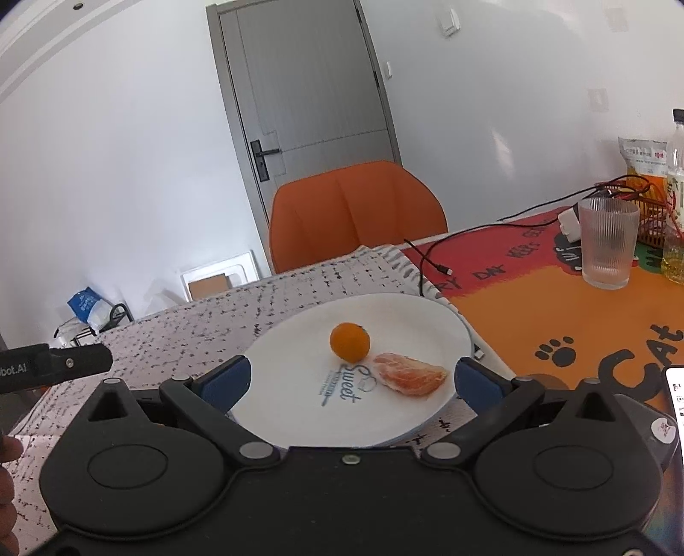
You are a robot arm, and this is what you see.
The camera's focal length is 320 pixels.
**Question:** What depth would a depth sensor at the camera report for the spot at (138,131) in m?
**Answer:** ~1.358 metres

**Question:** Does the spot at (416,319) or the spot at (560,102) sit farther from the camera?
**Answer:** the spot at (560,102)

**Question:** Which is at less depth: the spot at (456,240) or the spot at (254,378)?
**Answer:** the spot at (254,378)

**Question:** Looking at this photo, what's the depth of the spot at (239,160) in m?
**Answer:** ~1.548 metres

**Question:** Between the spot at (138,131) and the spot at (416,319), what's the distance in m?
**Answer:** ~1.879 metres

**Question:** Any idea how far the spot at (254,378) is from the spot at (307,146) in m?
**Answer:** ~1.577 metres

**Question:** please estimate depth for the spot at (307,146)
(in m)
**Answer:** ~1.603 metres

